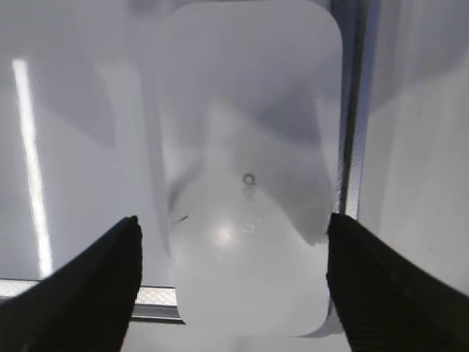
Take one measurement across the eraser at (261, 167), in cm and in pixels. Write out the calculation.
Real size ≈ 6.4 cm
Endpoints: (164, 167), (336, 167)
Apparent size = 336 − 164 = 172 px
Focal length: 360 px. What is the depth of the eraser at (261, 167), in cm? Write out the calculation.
Depth = focal length × real size / apparent size = 360 × 6.4 / 172 = 13.4 cm
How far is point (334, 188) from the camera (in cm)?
13.4
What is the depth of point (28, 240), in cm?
18.7
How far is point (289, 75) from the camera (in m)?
0.126
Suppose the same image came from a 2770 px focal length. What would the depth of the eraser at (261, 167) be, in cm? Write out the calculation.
Depth = focal length × real size / apparent size = 2770 × 6.4 / 172 = 103.1 cm
